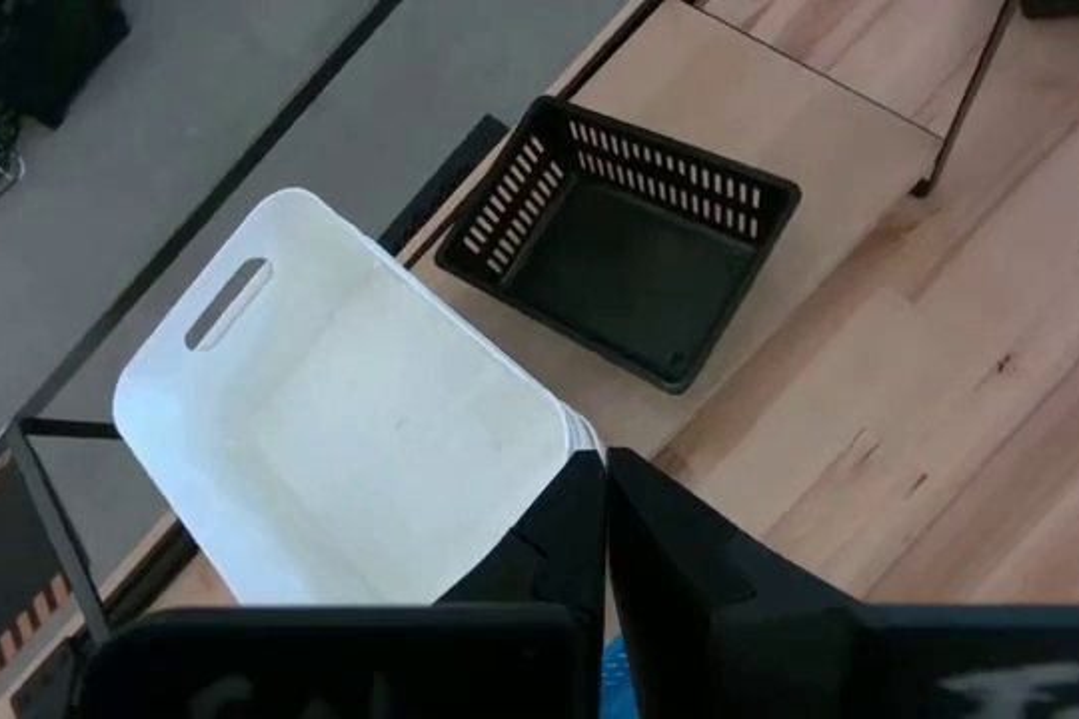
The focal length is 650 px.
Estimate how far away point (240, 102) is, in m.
1.927
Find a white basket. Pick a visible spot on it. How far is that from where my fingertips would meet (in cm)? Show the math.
Where the fingertips would meet: at (600, 479), depth ≈ 11.0 cm
White basket: at (348, 440), depth ≈ 33.4 cm
Ahead = object depth - fingertip depth = 33.4 - 11.0 = 22.4 cm
Right of the fingertips ≈ -10.9 cm
Down from the fingertips ≈ 1.9 cm
Distance = √(ahead² + right² + down²) = √(22.4² + (-10.9)² + 1.9²) = 25.0 cm
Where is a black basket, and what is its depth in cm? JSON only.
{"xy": [616, 232], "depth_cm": 38.4}
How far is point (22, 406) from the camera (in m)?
1.897
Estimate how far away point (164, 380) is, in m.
0.313
